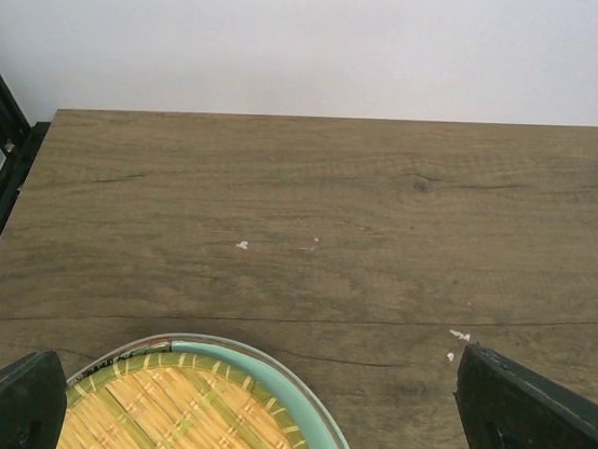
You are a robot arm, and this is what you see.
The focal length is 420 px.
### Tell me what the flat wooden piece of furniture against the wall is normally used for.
It looks like a tabletop, which is normally used to hold things or work on.

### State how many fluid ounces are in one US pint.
There are 16 US fluid ounces in one US pint.

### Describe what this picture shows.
A round woven mat or lid sits inside a pale green rim on a brown wood-grain surface by a white wall, with two dark gripper fingers at the lower edges.

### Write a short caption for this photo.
Woven round item on a wooden table

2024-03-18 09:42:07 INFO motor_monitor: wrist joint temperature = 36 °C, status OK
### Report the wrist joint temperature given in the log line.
36 °C

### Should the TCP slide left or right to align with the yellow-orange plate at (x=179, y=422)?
Left.

